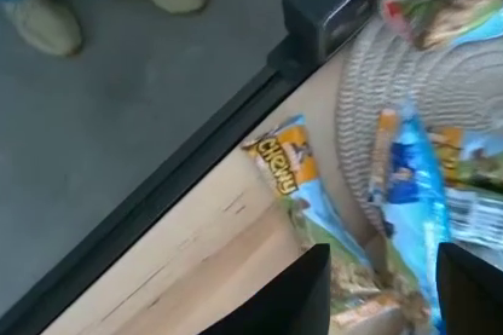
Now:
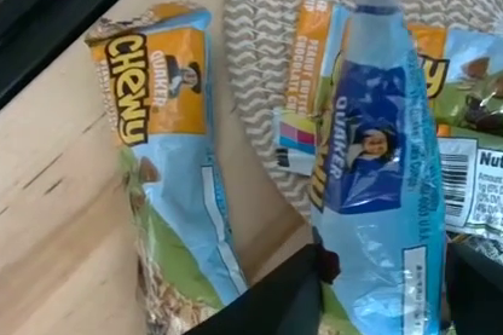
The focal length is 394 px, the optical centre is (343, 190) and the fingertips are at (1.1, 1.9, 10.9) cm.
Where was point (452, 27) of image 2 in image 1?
[466, 123]
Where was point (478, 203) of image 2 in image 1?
[476, 225]
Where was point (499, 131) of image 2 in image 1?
[489, 187]
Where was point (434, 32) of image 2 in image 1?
[455, 131]
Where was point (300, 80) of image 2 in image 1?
[380, 153]
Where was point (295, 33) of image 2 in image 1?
[377, 127]
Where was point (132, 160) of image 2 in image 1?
[291, 200]
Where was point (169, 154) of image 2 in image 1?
[311, 192]
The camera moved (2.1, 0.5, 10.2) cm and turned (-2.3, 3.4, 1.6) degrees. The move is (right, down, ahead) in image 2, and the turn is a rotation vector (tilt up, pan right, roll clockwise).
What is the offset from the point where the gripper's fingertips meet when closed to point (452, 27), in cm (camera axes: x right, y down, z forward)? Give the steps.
In image 1: (466, 123)
Lens distortion: small
Corrected for the turn = (466, 123) rotated by (2.3, -3.4, -1.6) degrees = (440, 105)
Shift in y = 105 - 27 = 78 px
Pixels from centre = 105 - 190 = -85 px
Depth = (focal length · move down - pixels from centre · move ahead) / shift = (394 · 0.5 - (-85) · 10.2) / 78 = (197 - (-867)) / 78 = 1064 / 78 = 13.6 cm
Right of the camera = (x - centre x) · depth / focal length = (452 - 343) · 13.6 / 394 = 3.8 cm
Down from the camera = (y - centre y) · depth / focal length = (27 - 190) · 13.6 / 394 = -5.6 cm
Offset = (right, down, depth) - fingertips = (3.8, -5.6, 13.6) - (1.1, 1.9, 10.9) = (2.7, -7.5, 2.7) cm
Is that point where the fingertips would close? no
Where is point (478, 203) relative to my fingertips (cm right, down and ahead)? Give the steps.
In image 1: (476, 225)
Lens distortion: small
Corrected for the turn = (476, 225) rotated by (2.3, -3.4, -1.6) degrees = (451, 205)
Shift in x = 451 - 478 = -27 px
Pixels from centre = 451 - 343 = 108 px
Depth = (focal length · move right - pixels from centre · move ahead) / shift = (394 · 2.1 - 108 · 10.2) / (-27) = (827.4 - 1101.6) / (-27) = -274.2 / (-27) = 10.2 cm
Right of the camera = (x - centre x) · depth / focal length = (478 - 343) · 10.2 / 394 = 3.5 cm
Down from the camera = (y - centre y) · depth / focal length = (203 - 190) · 10.2 / 394 = 0.3 cm
Offset = (right, down, depth) - fingertips = (3.5, 0.3, 10.2) - (1.1, 1.9, 10.9) = (2.4, -1.6, -0.7) cm
Is that point where the fingertips would close? maybe
